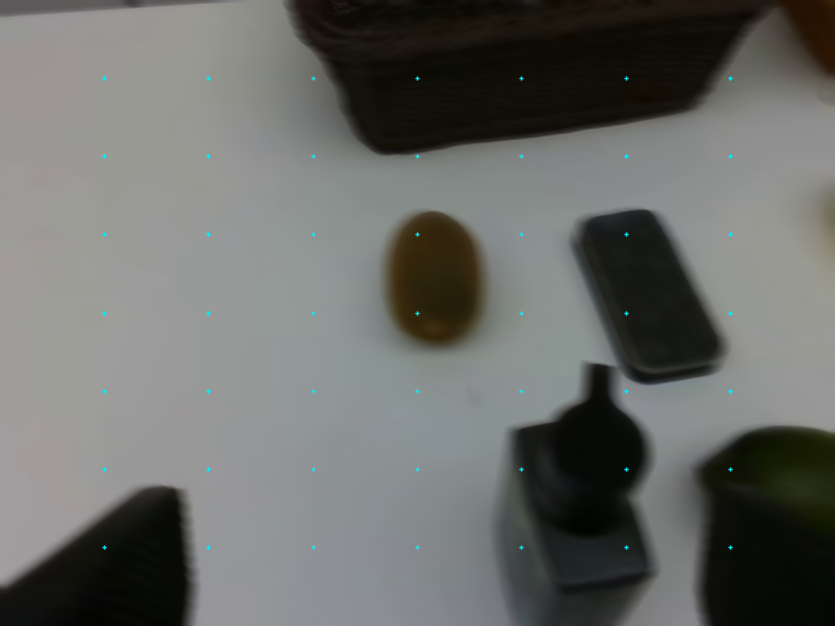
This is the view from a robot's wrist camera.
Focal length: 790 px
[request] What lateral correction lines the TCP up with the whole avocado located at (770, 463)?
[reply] Looks like 15.0 centimeters to the right.
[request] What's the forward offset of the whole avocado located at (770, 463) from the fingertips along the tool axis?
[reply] 19.5 centimeters along the approach axis.
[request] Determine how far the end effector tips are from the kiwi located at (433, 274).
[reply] The gap is 30.7 centimeters.
